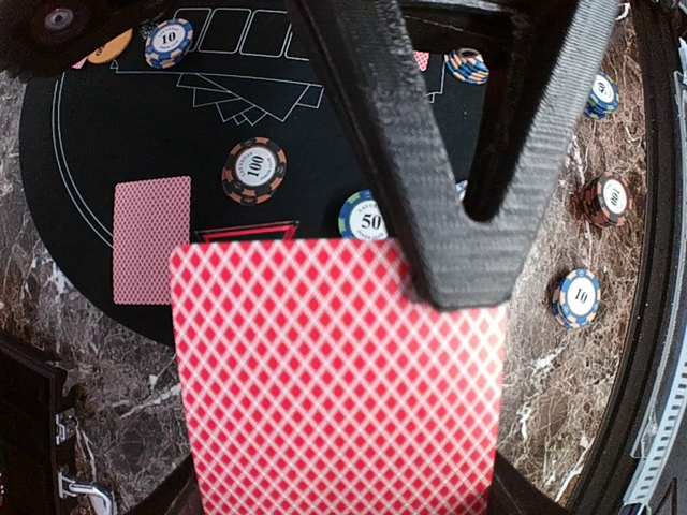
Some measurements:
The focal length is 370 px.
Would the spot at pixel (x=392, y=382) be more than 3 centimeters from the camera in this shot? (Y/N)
Y.
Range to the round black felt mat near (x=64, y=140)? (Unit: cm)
23.8 centimeters.
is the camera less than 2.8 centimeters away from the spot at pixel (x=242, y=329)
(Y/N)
N.
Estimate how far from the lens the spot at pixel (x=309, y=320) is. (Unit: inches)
2.6 inches.
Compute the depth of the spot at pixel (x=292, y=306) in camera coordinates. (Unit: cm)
6.5 centimeters.
